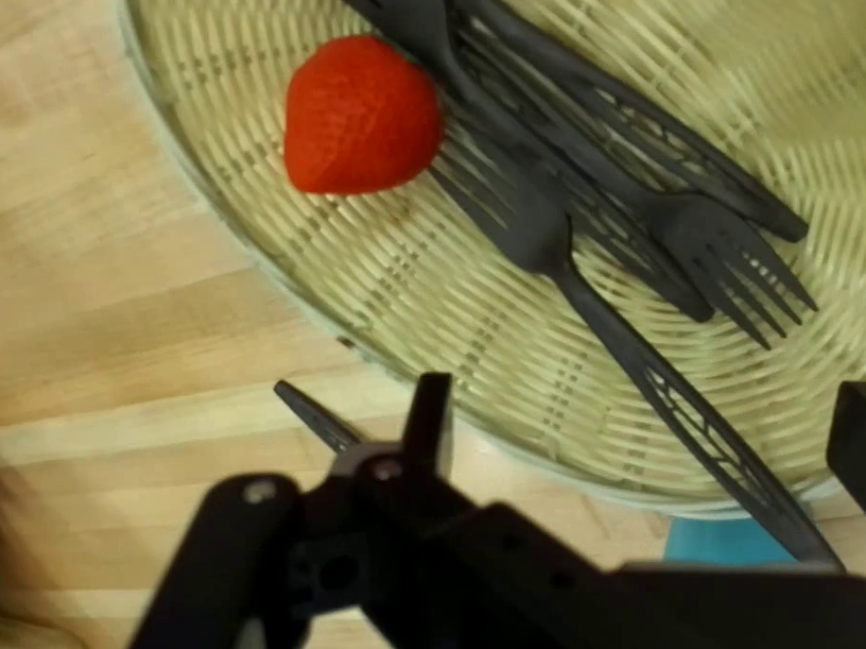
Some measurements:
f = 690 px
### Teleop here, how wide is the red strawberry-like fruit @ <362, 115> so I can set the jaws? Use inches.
roughly 1.8 in

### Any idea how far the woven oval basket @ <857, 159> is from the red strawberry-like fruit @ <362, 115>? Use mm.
roughly 137 mm

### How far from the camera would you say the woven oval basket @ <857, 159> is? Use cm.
roughly 19.4 cm

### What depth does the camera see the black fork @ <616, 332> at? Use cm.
roughly 20.8 cm

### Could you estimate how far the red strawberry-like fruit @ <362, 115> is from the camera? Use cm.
roughly 18.9 cm

